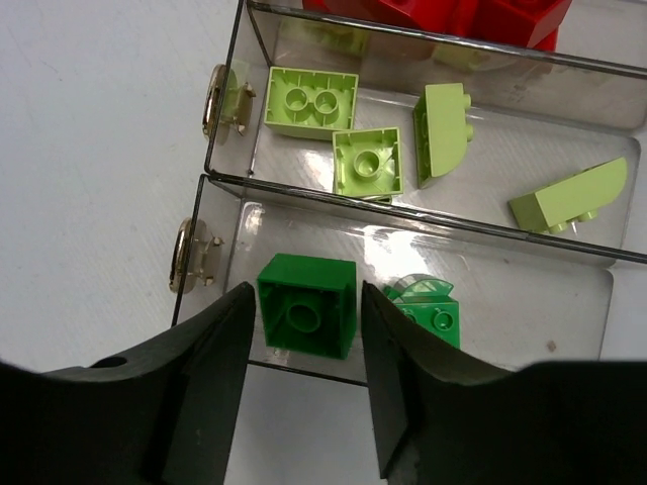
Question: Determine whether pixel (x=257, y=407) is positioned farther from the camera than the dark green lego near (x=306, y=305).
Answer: yes

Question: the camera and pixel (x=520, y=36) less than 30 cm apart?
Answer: yes

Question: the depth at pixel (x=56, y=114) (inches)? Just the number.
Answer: 9.5

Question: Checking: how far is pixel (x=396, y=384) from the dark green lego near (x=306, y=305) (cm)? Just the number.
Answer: 7.2

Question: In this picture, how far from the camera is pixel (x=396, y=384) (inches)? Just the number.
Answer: 3.1

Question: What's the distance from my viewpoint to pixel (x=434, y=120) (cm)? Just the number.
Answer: 19.9

